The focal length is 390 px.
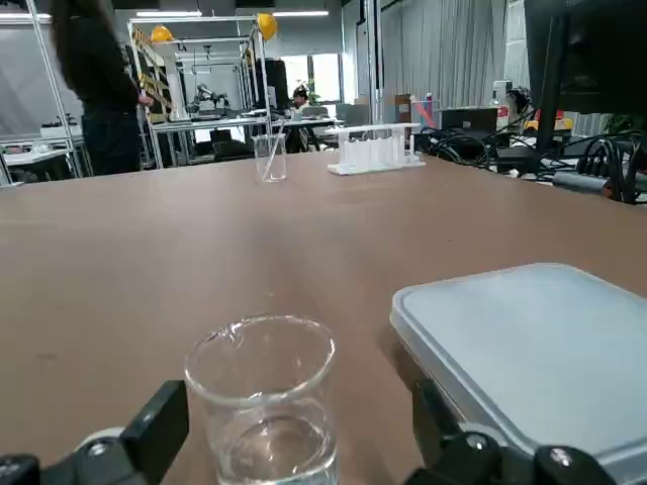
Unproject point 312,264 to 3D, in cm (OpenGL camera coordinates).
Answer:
(-1.3, -2.1, -41.5)

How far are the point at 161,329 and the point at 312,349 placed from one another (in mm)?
184

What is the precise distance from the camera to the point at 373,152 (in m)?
0.917

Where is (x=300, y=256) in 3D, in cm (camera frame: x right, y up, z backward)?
(-2.7, -1.3, -43.9)

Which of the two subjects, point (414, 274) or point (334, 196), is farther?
point (334, 196)

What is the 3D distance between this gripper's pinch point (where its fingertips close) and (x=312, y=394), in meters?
0.020

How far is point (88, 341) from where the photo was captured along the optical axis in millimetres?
302

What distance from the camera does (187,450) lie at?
7.73 inches

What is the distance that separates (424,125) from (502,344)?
3.765 feet

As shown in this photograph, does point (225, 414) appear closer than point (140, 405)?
Yes

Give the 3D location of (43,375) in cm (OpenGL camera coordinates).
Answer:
(-19.1, -8.9, -26.4)

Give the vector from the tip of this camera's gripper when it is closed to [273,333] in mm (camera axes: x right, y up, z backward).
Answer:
(-15, 14, -22)

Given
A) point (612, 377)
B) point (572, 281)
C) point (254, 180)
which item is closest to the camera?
point (612, 377)

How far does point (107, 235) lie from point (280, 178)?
0.419 metres

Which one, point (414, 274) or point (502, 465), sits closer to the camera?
point (502, 465)

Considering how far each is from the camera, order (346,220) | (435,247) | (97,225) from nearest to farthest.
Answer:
(435,247)
(346,220)
(97,225)

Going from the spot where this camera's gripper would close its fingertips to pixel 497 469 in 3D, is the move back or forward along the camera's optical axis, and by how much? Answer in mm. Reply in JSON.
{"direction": "back", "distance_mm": 67}

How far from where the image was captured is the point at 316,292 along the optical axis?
0.353m

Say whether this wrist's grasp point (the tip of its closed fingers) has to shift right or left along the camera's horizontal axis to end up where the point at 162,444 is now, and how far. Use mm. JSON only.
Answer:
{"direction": "left", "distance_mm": 41}

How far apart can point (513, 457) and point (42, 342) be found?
1.114 feet

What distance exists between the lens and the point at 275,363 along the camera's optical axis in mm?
180

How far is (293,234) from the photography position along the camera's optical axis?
0.511 metres

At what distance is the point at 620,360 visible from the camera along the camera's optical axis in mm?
185

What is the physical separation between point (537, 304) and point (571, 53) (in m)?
1.043

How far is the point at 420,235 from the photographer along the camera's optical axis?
0.478m

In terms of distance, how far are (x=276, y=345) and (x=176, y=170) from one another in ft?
3.619

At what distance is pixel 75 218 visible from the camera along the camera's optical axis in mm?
676
